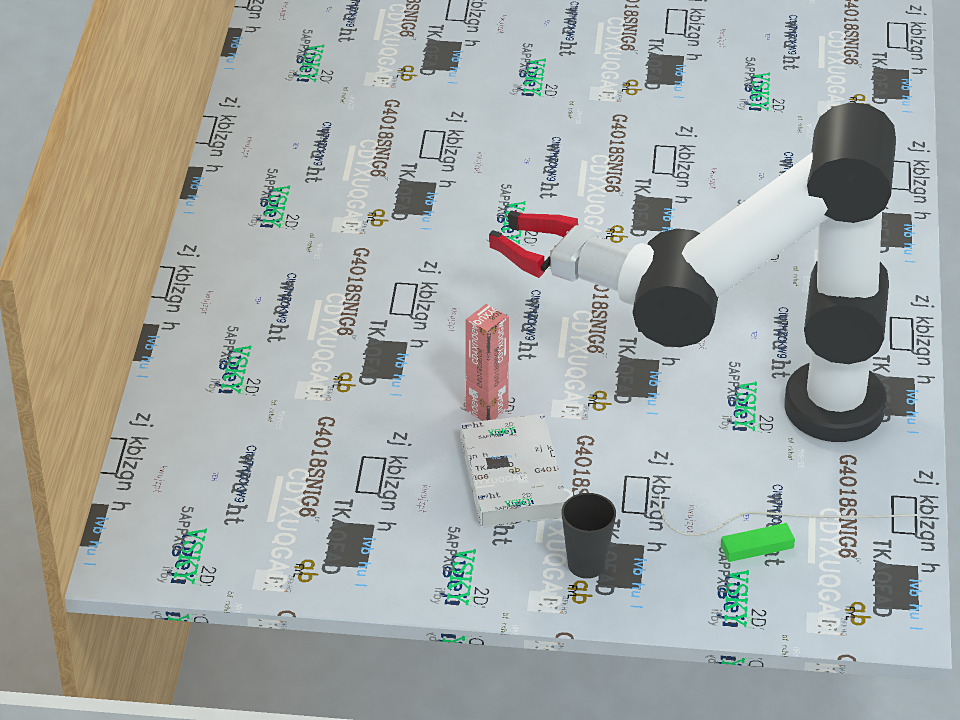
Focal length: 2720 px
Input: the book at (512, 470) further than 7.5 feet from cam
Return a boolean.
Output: True
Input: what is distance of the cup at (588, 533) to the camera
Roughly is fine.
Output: 12 feet.
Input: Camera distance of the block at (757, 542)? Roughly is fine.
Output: 12 feet.
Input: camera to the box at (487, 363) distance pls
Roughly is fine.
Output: 12 feet.
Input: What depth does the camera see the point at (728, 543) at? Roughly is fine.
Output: 12 feet.
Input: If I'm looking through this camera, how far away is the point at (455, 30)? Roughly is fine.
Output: 15 feet.
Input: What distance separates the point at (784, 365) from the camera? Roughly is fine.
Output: 13 feet.
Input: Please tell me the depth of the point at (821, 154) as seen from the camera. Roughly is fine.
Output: 12 feet.
